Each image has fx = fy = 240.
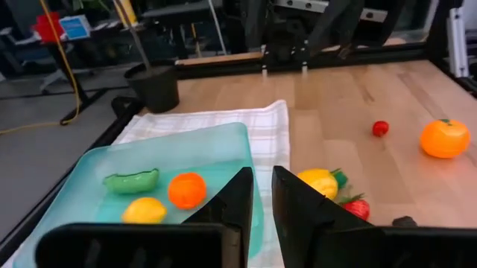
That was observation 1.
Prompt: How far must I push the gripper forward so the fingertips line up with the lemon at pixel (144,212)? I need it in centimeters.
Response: 15.1 centimeters in the pointing direction.

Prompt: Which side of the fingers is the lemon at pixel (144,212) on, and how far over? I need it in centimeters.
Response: About 13.1 centimeters to the left, I think.

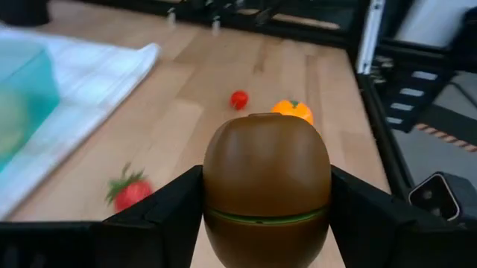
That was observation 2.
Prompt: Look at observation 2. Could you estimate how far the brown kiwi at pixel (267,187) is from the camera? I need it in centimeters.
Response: The depth is 7.8 centimeters.

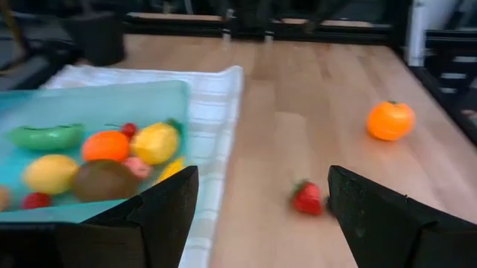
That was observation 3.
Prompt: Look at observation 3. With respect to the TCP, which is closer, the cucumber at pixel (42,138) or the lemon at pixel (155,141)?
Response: That would be the lemon.

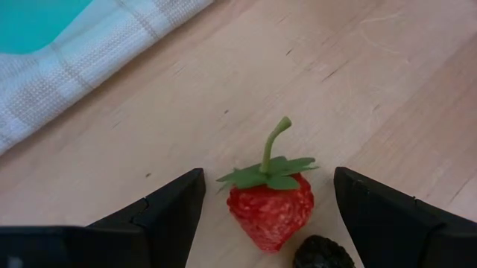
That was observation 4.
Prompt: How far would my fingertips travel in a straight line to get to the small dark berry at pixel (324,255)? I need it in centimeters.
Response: About 3.9 centimeters straight-line.

